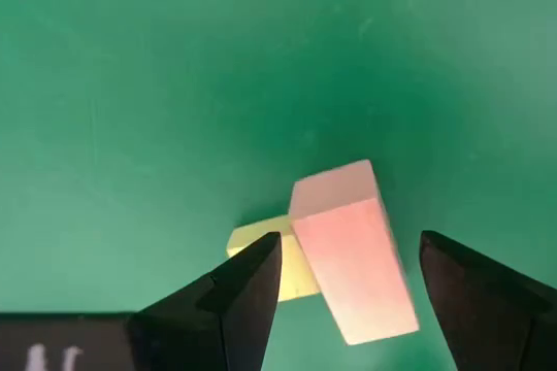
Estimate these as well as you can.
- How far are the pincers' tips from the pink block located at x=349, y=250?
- My estimate: 0.5 cm.
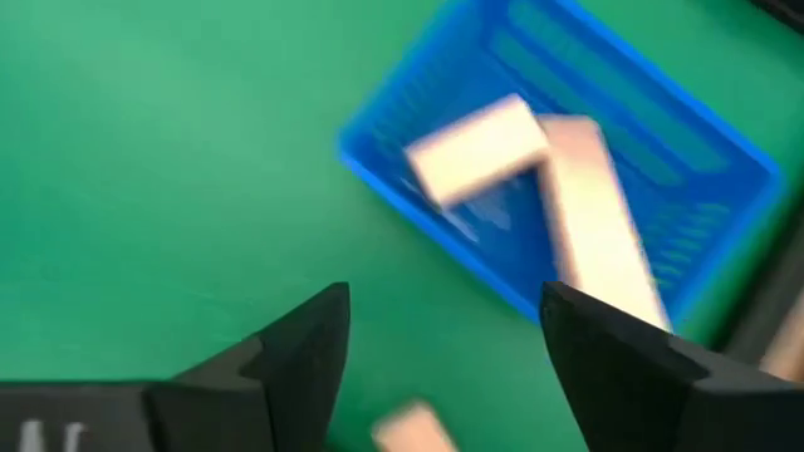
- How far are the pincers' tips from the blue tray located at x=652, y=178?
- My estimate: 15.4 cm.
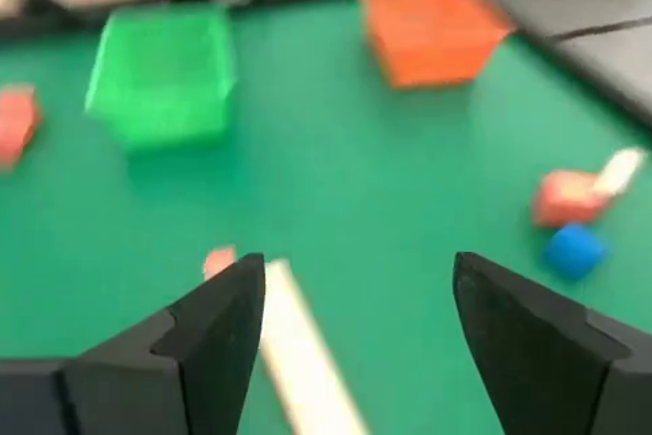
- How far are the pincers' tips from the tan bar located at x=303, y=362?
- My estimate: 15.9 cm.
